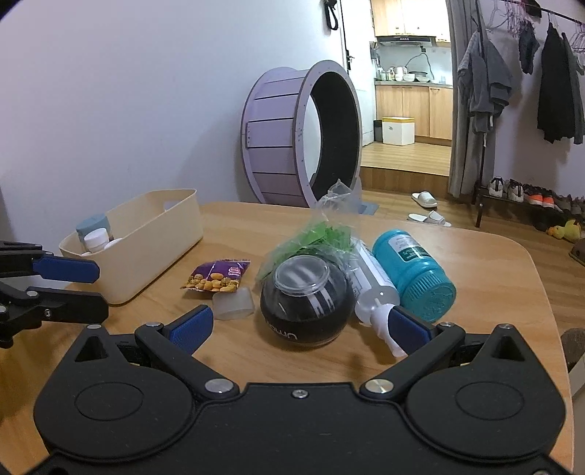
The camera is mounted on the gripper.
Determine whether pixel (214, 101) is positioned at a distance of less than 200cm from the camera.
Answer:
yes
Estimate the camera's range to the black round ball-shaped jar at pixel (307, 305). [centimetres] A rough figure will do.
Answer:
18cm
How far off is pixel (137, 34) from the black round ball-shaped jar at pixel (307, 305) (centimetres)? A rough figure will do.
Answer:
107cm
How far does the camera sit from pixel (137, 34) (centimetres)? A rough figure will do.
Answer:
62cm
